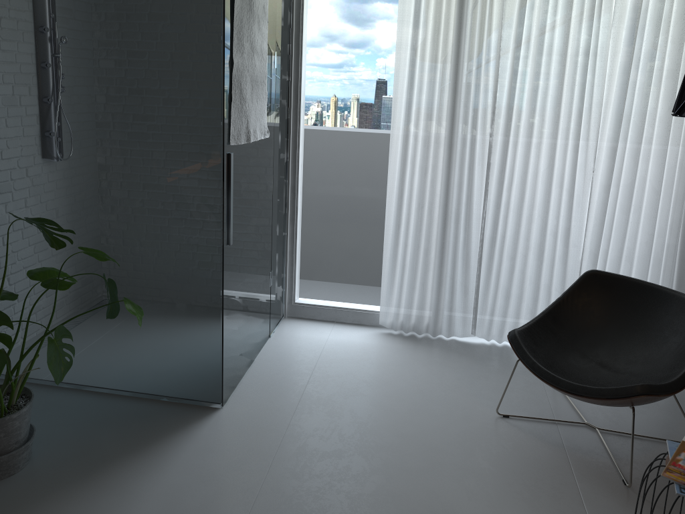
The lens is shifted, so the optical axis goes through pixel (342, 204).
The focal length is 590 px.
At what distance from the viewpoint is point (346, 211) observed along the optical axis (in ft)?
13.0

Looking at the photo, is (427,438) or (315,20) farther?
(315,20)

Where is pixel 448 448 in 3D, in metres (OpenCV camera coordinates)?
(0.49, 1.12, 2.71)

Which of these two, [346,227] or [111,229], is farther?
[346,227]

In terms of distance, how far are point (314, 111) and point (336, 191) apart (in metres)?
0.55

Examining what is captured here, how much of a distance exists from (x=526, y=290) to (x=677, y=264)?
2.92 ft

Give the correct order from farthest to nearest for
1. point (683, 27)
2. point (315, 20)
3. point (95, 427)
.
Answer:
point (315, 20)
point (683, 27)
point (95, 427)

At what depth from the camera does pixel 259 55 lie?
309 centimetres

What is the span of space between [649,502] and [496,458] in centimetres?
61

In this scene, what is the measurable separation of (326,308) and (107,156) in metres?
1.86

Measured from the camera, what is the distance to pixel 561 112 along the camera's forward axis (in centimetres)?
352

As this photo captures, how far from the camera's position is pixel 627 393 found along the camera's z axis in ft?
7.96

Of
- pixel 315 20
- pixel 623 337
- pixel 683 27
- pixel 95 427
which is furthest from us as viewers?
pixel 315 20

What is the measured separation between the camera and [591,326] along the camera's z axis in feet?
10.2

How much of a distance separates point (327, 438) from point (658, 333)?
1690 millimetres

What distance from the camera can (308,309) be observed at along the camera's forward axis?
13.4 feet

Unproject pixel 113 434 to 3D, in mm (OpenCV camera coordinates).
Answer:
(-1045, 1051, 2695)

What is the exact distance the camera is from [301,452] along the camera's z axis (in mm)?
2626

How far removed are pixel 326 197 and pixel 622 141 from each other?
1843mm

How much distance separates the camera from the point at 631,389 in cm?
243

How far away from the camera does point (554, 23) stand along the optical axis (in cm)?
339

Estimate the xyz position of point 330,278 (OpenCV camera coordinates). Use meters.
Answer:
(-0.09, 0.51, 4.06)

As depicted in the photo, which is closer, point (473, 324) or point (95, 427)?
point (95, 427)
